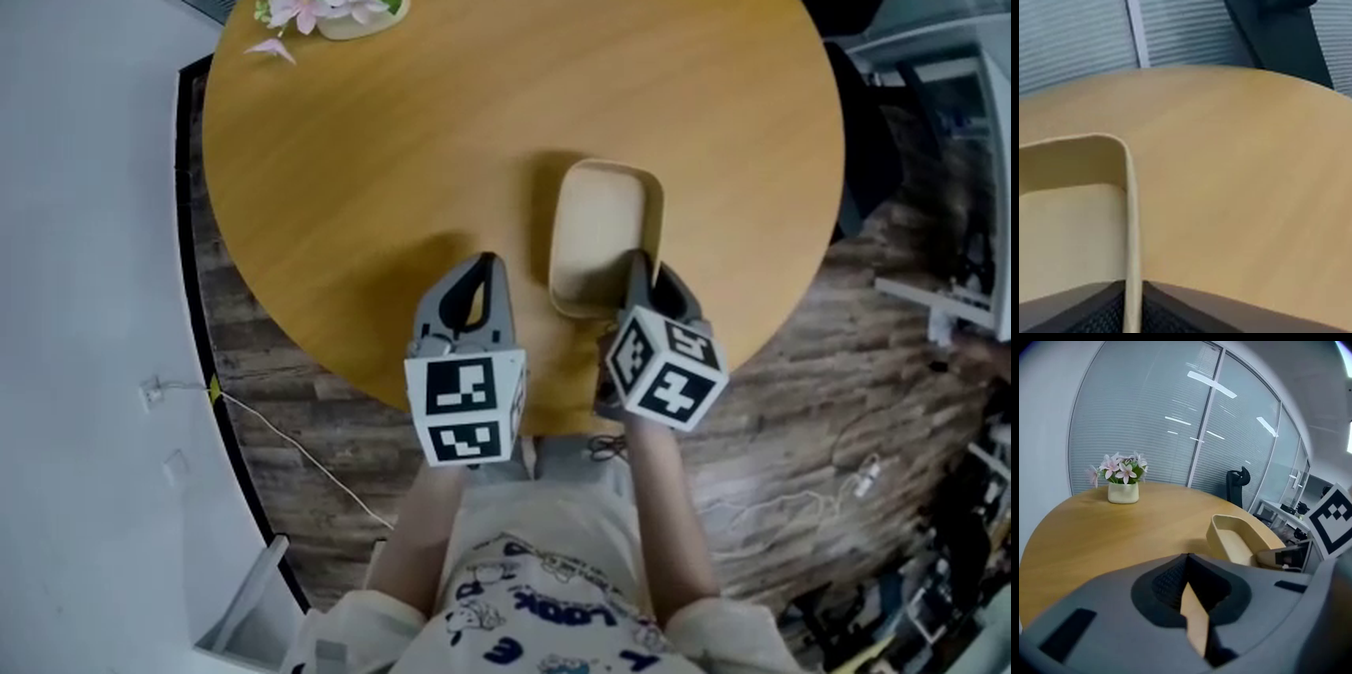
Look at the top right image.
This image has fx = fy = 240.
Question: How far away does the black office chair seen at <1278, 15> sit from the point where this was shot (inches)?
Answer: Close to 24.7 in.

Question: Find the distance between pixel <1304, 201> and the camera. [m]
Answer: The camera is 0.224 m from pixel <1304, 201>.

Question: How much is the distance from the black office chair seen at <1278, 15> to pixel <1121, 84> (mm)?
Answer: About 489 mm.

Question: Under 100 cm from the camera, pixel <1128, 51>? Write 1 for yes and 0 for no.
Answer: 1

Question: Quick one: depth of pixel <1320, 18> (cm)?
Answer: That's 86.5 cm.

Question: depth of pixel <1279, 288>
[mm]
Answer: It's 160 mm away.

